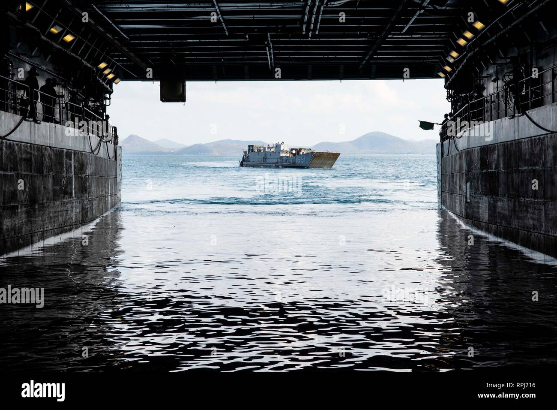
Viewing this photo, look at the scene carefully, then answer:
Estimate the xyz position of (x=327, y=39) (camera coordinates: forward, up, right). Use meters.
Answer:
(30.89, 7.50, 2.24)

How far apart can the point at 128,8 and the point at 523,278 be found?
17754mm

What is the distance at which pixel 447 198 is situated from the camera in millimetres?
37656

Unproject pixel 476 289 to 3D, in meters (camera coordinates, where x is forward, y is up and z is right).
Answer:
(12.91, -1.60, 3.75)

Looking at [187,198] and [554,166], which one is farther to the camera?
[187,198]

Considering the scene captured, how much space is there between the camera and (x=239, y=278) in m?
14.1

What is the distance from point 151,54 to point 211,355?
99.2 feet

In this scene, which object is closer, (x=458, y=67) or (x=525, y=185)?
(x=525, y=185)

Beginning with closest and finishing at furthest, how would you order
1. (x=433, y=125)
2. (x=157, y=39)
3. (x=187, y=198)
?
(x=157, y=39) → (x=433, y=125) → (x=187, y=198)

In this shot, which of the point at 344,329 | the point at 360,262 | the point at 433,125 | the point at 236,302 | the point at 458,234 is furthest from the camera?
the point at 433,125

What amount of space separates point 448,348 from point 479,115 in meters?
27.4

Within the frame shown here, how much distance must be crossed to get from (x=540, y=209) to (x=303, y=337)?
11.8m

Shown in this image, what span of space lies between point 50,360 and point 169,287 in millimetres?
5165

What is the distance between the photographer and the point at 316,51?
34469 millimetres

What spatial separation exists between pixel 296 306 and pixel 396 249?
887cm

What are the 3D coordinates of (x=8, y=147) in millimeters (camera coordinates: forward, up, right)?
(18859, 1581, -7466)

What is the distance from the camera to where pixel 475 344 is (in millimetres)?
8625

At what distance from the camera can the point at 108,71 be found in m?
39.1

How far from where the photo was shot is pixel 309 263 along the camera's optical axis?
16.5 m

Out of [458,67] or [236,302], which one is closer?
[236,302]

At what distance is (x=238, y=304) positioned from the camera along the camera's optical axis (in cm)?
1132

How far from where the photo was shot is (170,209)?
41.5 metres

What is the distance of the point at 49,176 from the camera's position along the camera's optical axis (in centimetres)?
2344
